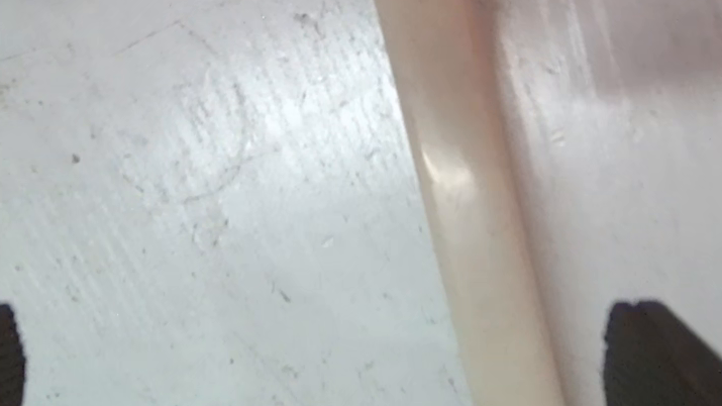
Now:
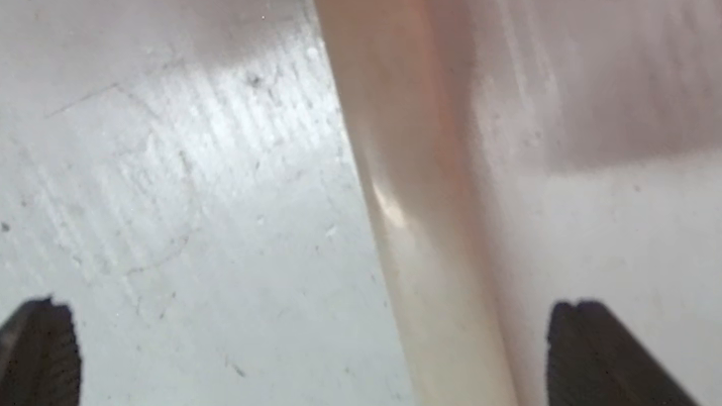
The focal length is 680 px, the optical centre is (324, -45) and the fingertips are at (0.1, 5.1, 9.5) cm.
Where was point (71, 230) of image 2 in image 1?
[134, 161]
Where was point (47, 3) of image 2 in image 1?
out of view
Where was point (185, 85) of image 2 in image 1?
[240, 21]
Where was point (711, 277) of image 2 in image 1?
out of view
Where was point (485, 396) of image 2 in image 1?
[515, 321]
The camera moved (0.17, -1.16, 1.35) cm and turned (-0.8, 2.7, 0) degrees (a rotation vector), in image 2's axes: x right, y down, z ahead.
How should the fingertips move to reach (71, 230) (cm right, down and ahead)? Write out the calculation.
In image 1: (134, 161)
Lens distortion: small
Without the rotation = (134, 161) rotated by (0.8, -2.7, 0) degrees = (100, 154)
Shift in y = 154 − 230 = -76 px
Pixels from centre = 154 − (-45) = 199 px
Depth = (focal length × move down − pixels from centre × move ahead) ÷ shift = (680 × (-1.16) − 199 × 1.35) ÷ (-76) = (-788.8 − 268.65) ÷ (-76) = -1057.45 ÷ (-76) = 13.9 cm
Right of the camera ≈ -5.2 cm
Down from the camera ≈ 5.3 cm
Offset = (right, down, depth) − fingertips = (-5.2, 5.3, 13.9) − (0.1, 5.1, 9.5) = (-5.3, 0.2, 4.4) cm
Would the fingertips close on that exact spot? no
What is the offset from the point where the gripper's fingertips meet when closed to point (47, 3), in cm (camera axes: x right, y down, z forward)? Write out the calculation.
In image 1: out of view, so can't triangulate
Depth by eye ≈ 12.5 cm
Right of the camera = (x − centre x) × depth ÷ focal length = (47 − 324) × 12.5 ÷ 680 = -5.1 cm
Down from the camera = (y − centre y) × depth ÷ focal length = (3 − (-45)) × 12.5 ÷ 680 = 0.9 cm
Offset = (right, down, depth) − fingertips = (-5.1, 0.9, 12.5) − (0.1, 5.1, 9.5) = (-5.2, -4.2, 3.0) cm
Would the fingertips close on that exact spot? no
